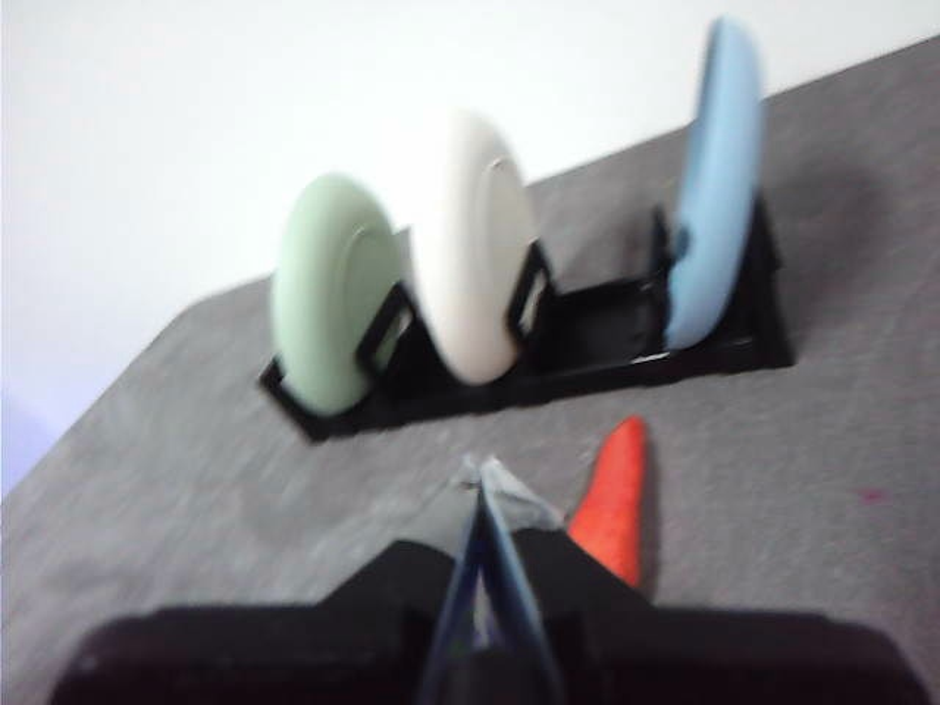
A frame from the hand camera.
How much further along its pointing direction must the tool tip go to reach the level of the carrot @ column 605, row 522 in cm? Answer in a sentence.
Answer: In the gripper's forward direction, the gap from the tips to the carrot @ column 605, row 522 measures 17.1 centimeters.
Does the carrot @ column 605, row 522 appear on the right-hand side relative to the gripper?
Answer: yes
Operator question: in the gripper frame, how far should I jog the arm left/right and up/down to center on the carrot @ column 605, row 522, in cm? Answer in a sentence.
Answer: In the tool frame, pointing the fingers straight at the carrot @ column 605, row 522 calls for a shift of 6.4 centimeters to the right and 13.4 centimeters down.
